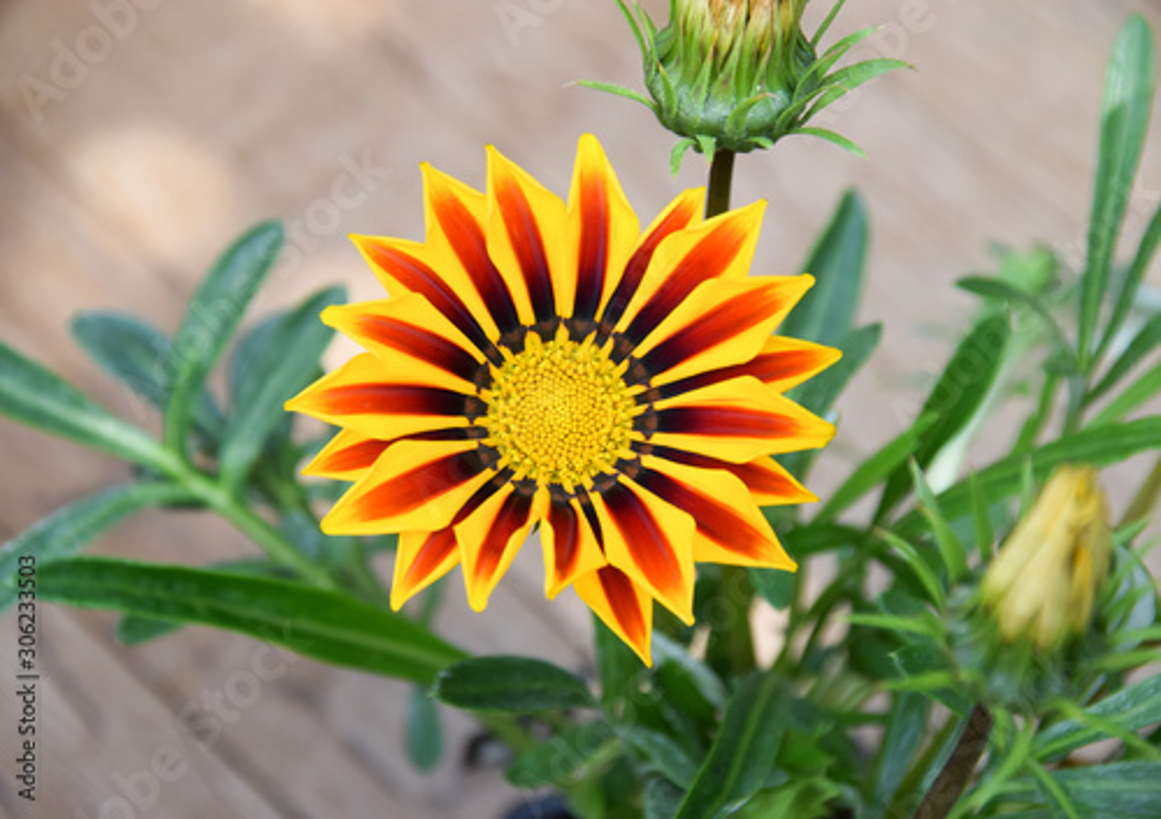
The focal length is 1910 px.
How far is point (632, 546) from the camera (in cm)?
24.7
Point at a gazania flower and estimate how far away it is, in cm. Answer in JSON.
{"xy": [567, 393], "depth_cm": 27.2}
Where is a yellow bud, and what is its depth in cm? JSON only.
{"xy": [1053, 562], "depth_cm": 22.3}
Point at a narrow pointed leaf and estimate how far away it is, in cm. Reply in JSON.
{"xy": [256, 613], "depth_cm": 28.7}
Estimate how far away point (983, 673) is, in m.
0.24
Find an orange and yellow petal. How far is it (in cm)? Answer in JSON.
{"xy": [384, 402], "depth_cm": 25.0}
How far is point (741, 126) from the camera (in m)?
0.25
